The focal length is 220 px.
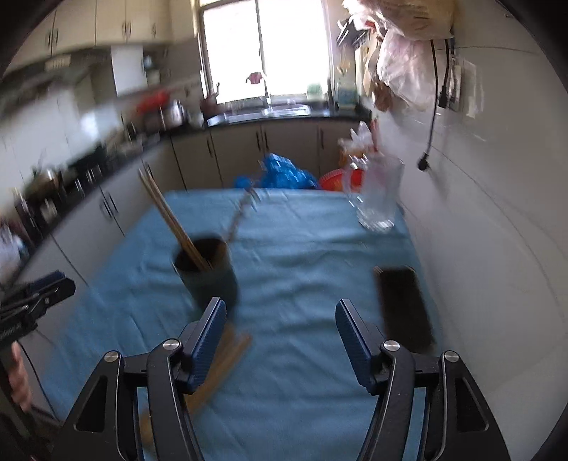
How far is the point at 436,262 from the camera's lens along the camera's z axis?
18.82 inches

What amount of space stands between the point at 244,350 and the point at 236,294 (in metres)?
0.089

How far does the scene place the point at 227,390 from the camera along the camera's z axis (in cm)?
22.7

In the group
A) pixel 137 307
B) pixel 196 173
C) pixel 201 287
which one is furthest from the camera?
pixel 196 173

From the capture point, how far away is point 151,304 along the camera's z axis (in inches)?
13.11

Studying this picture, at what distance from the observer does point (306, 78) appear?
1454mm

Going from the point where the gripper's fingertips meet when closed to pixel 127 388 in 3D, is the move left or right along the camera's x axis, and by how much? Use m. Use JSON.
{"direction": "left", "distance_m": 0.058}

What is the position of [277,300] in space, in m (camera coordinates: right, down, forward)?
(-0.003, 0.086, 0.331)

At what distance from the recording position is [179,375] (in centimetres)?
6.2

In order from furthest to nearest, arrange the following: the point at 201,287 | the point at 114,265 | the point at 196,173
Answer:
the point at 196,173, the point at 114,265, the point at 201,287

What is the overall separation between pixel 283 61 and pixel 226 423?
7.051 ft

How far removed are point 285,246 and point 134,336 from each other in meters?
0.325

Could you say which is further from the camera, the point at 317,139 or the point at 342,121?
the point at 317,139

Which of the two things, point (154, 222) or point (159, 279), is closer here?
point (159, 279)

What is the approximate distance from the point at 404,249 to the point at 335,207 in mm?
195

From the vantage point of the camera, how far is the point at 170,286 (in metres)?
0.362

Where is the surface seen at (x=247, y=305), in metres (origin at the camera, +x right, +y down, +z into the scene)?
(-0.051, 0.095, 0.328)

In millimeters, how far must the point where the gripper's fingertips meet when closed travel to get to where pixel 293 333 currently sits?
181

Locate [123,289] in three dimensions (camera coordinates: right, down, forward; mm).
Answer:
(-323, 92, 357)

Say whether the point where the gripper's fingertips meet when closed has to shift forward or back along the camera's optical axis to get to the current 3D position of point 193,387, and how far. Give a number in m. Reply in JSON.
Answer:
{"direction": "back", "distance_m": 0.067}

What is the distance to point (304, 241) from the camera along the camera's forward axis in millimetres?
424

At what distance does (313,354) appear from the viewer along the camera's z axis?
262mm

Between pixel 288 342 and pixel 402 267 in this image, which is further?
pixel 402 267

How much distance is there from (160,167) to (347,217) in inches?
55.78

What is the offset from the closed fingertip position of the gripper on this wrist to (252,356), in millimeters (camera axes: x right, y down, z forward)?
(-37, 113, 136)

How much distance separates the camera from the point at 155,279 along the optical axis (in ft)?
1.232

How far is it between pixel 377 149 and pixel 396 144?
0.316 m
